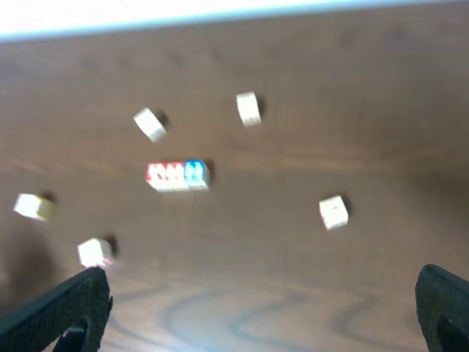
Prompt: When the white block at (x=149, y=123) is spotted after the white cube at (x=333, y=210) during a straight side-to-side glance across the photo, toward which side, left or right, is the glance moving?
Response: Left

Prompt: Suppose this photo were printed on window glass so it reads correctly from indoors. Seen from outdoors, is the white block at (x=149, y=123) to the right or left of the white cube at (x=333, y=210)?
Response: Right

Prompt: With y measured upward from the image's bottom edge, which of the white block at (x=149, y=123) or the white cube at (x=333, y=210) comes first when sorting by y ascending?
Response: The white cube

